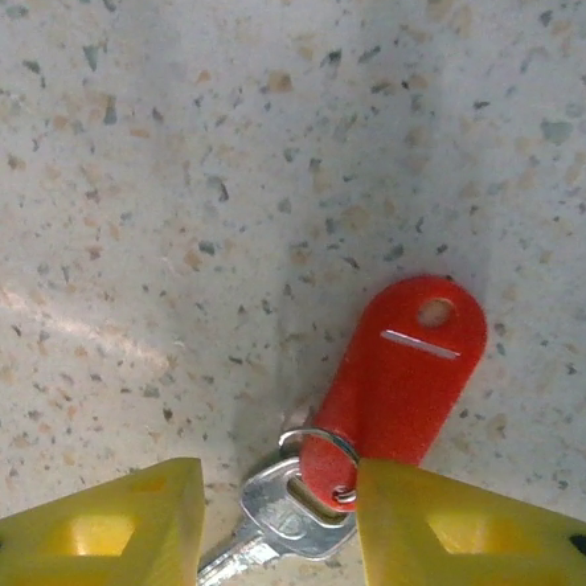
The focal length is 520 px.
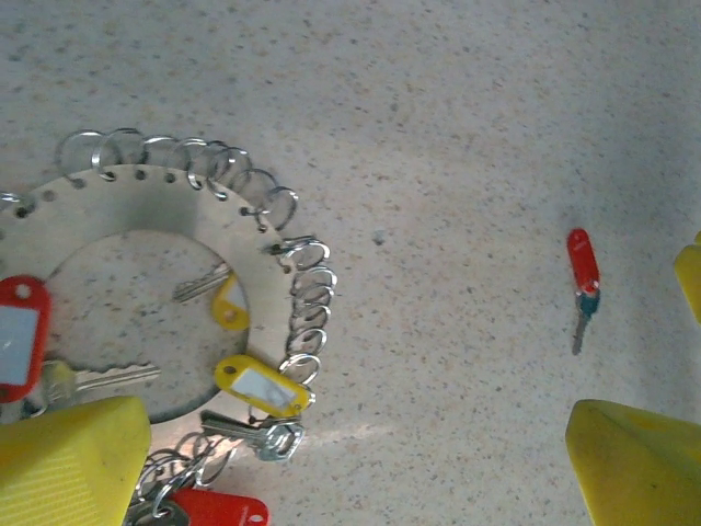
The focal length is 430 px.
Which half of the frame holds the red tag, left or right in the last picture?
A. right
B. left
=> B
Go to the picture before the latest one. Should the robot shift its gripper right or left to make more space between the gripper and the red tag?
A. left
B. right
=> A
